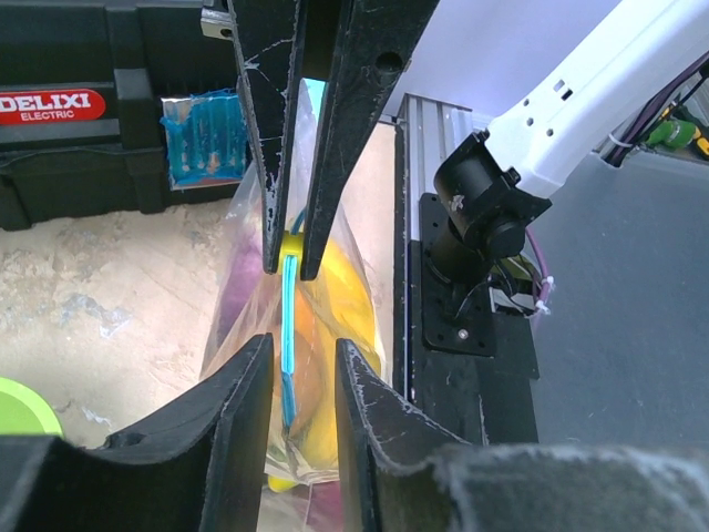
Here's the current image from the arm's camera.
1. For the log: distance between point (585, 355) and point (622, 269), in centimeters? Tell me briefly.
Straight line: 14.5 centimeters.
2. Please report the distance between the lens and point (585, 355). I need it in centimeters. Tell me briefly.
Depth: 48.2 centimeters.
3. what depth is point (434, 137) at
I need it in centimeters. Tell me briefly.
It's 64.4 centimeters away.
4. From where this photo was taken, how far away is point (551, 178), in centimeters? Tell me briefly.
I'd say 37.0 centimeters.
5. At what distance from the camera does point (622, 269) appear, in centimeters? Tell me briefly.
The camera is 56.8 centimeters from point (622, 269).
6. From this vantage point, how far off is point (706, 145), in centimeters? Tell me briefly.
I'd estimate 75.1 centimeters.
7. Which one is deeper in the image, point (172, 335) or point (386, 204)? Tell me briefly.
I'd go with point (386, 204).
